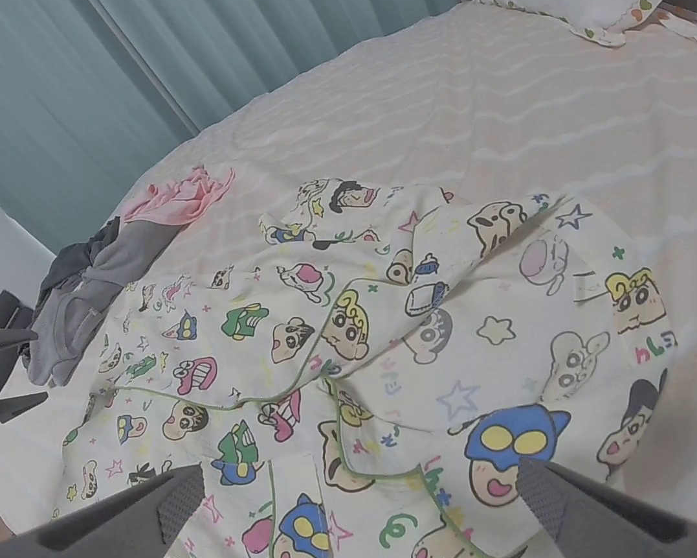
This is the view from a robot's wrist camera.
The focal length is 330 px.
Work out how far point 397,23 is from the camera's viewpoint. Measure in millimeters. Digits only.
1199
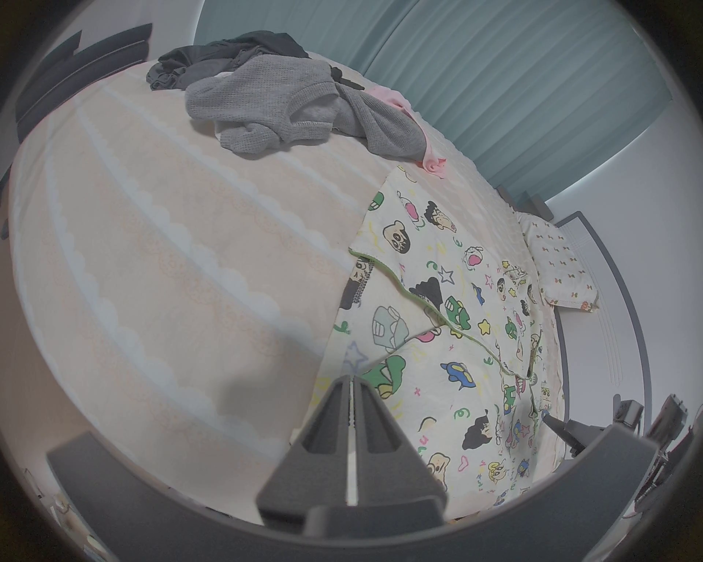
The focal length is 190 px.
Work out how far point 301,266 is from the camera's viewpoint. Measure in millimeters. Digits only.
152
